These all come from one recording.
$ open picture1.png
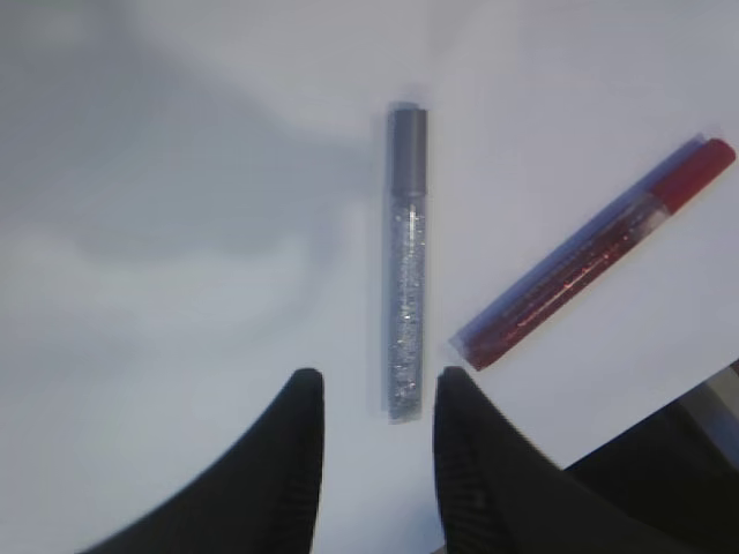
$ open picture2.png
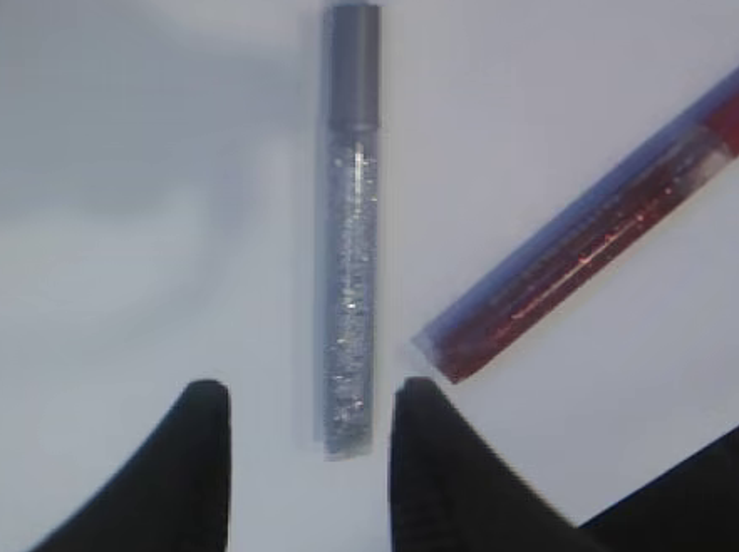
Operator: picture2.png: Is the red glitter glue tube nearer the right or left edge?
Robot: Right
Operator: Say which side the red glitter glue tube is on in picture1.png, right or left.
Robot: Right
